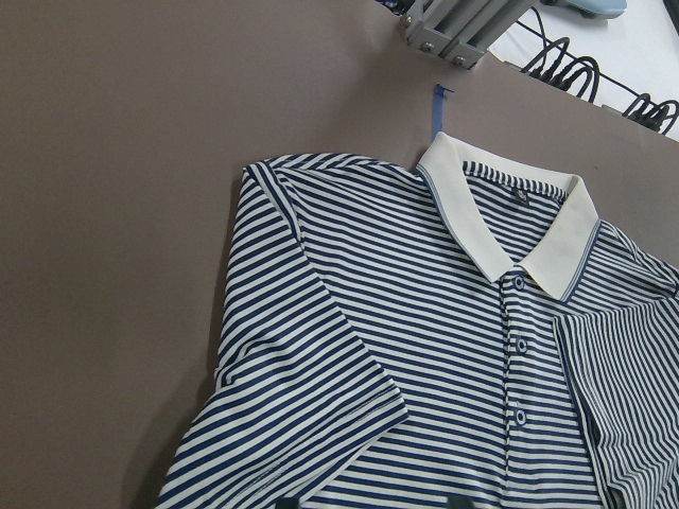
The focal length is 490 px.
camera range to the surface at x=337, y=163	33.6 cm.
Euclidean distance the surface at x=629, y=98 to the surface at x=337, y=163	57.8 cm.
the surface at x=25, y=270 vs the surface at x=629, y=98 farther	The surface at x=629, y=98.
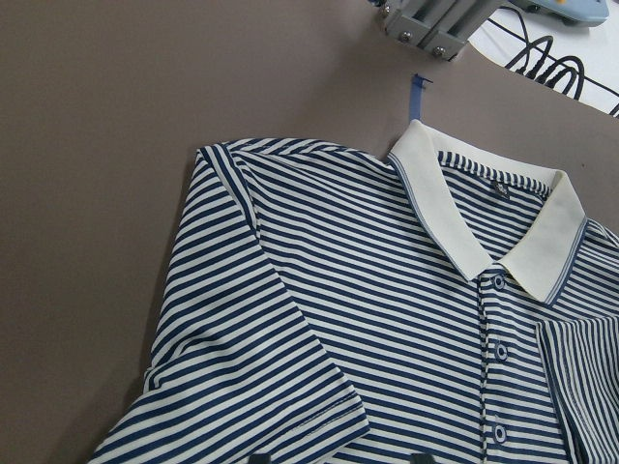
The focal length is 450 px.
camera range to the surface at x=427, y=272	29.9 cm.
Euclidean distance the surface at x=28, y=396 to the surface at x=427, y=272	23.1 cm.
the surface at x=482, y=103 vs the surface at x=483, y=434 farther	The surface at x=482, y=103.
